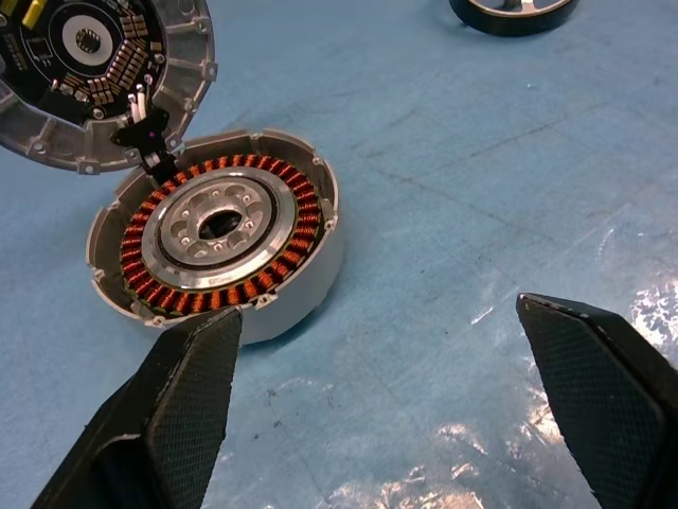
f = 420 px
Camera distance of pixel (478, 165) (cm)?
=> 20.2 cm.
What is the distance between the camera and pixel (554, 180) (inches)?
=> The depth is 7.4 in.
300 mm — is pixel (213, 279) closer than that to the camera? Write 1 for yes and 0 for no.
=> 1
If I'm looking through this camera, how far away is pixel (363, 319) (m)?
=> That's 0.162 m.
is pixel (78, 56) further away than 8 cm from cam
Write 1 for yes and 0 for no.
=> 1
